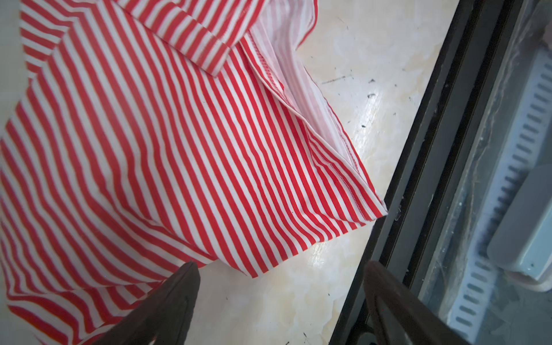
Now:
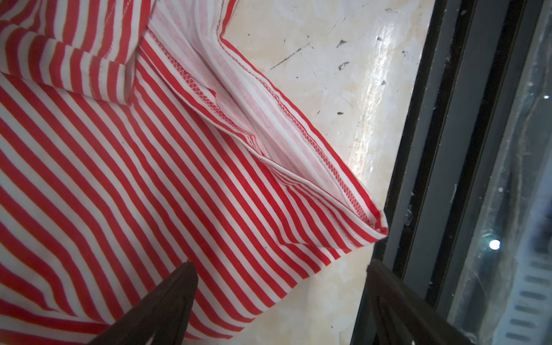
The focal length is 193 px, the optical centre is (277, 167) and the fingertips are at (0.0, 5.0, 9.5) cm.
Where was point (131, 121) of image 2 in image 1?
[214, 88]
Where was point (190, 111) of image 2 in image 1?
[263, 93]
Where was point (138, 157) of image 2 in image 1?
[210, 116]
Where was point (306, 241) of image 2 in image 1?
[325, 213]
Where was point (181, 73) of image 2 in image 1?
[263, 66]
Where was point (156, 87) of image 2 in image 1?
[240, 71]
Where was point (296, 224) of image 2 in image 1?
[320, 198]
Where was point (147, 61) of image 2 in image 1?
[240, 52]
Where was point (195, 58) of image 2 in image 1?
[274, 60]
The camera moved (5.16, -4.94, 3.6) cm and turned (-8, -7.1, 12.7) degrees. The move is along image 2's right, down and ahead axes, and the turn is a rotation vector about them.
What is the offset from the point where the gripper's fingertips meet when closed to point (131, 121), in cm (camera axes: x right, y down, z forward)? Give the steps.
Same point in image 1: (214, 88)
Lens distortion: small
With the camera's turn undone = (214, 88) rotated by (8, 7.1, -12.7) degrees = (217, 73)
Parallax in x = 217 - 131 = 86 px
Pixels from centre = 217 - 277 = -60 px
Depth = (focal length · move right - pixels from centre · move ahead) / parallax = (193 · 5.16 - (-60) · 3.6) / 86 = (995.88 - (-216)) / 86 = 1211.88 / 86 = 14.1 cm
Right of the camera ≈ -10.7 cm
Down from the camera ≈ -3.2 cm
Offset = (right, down, depth) - fingertips = (-10.7, -3.2, 14.1) - (0.0, 5.0, 9.5) = (-10.7, -8.2, 4.6) cm
Between the fingers? no
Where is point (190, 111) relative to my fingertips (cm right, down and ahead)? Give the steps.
Same point in image 1: (263, 93)
Lens distortion: small
With the camera's turn undone = (263, 93) rotated by (8, 7.1, -12.7) degrees = (267, 64)
Parallax in x = 267 - 190 = 77 px
Pixels from centre = 267 - 277 = -10 px
Depth = (focal length · move right - pixels from centre · move ahead) / parallax = (193 · 5.16 - (-10) · 3.6) / 77 = (995.88 - (-36)) / 77 = 1031.88 / 77 = 13.4 cm
Right of the camera ≈ -6.0 cm
Down from the camera ≈ -3.7 cm
Offset = (right, down, depth) - fingertips = (-6.0, -3.7, 13.4) - (0.0, 5.0, 9.5) = (-6.0, -8.7, 3.9) cm
Between the fingers? no
